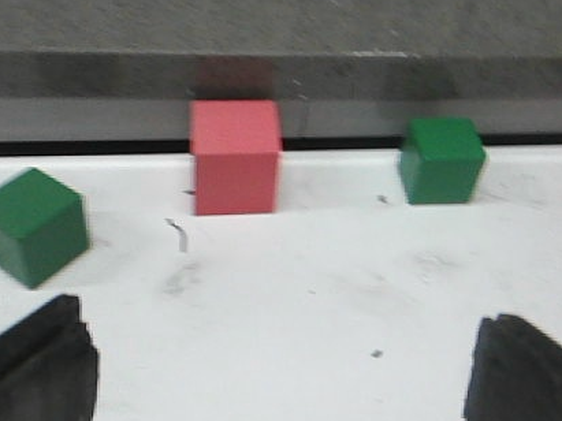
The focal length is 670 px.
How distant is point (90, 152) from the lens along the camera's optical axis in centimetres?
53.3

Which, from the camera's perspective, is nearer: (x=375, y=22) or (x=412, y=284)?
(x=412, y=284)

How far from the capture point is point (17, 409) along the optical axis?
0.087m

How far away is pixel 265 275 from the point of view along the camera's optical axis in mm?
449

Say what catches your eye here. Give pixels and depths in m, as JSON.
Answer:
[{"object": "red cube", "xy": [234, 157], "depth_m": 0.446}]

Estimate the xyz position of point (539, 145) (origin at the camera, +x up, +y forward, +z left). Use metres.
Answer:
(0.056, 0.573, -0.222)

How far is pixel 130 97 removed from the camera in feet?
1.613

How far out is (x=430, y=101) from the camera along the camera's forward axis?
519 millimetres

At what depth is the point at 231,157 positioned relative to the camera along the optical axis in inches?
17.57

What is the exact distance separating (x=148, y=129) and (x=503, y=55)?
273 mm

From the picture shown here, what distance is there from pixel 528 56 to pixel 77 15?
0.332m

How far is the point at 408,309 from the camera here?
436mm

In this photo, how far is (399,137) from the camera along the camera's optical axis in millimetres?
550

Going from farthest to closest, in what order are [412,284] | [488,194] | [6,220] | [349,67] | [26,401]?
[488,194]
[349,67]
[412,284]
[6,220]
[26,401]

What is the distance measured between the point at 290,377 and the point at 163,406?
0.074 meters

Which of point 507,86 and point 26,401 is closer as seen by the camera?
point 26,401

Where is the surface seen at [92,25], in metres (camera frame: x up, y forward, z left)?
(0.132, 0.482, 0.135)

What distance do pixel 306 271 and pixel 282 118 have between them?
133 millimetres
